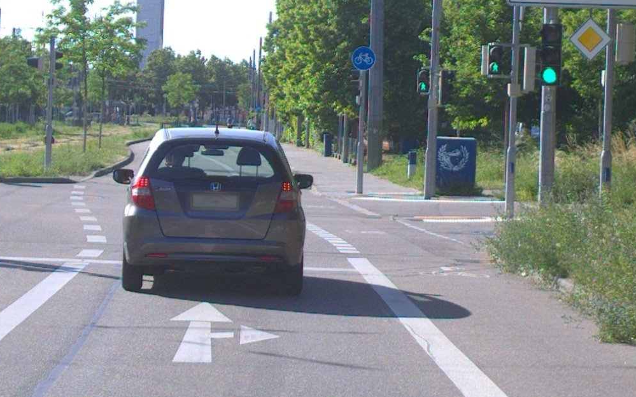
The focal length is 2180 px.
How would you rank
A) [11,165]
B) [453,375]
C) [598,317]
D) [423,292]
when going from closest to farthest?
1. [453,375]
2. [598,317]
3. [423,292]
4. [11,165]

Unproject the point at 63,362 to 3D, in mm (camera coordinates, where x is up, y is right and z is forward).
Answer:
(-1055, -1653, 14161)

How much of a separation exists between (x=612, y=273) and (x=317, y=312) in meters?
2.74

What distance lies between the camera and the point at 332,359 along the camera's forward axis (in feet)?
48.2

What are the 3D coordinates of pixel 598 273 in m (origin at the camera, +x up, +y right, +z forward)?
(-0.67, 2.54, 19.82)

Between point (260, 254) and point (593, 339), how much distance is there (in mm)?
3423

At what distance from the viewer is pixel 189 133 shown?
64.1 ft

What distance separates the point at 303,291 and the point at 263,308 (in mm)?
925

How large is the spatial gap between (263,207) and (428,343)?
10.5 ft

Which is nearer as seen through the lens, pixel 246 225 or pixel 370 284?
pixel 246 225

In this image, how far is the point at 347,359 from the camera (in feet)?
48.3

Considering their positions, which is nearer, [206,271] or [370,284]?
[206,271]

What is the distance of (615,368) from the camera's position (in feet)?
47.9

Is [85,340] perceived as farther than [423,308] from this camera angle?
No

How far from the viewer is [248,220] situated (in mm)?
18971

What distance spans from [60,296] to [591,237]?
20.2 ft

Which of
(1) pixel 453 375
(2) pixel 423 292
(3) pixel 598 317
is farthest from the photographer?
(2) pixel 423 292

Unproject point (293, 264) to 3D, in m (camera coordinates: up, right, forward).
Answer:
(-0.57, -0.21, 19.00)

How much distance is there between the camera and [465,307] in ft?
64.0

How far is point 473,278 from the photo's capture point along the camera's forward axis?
2326 centimetres

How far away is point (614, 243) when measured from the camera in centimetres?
1999

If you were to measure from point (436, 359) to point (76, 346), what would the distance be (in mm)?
2479

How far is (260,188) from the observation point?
19.0 m
